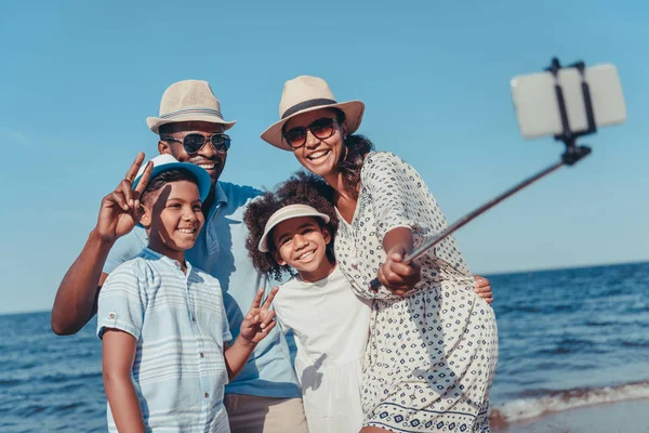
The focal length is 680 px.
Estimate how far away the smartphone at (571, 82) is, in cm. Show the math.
Opposite edges: (515, 111), (623, 91)
True size parallel to the image plane ≈ 30.5 cm
Size in the image = √((623 − 515)² + (111 − 91)²) = 110 px
Distance from the camera = focal length × true size / size in the image = 680 × 30.5 / 110 = 188.5 cm
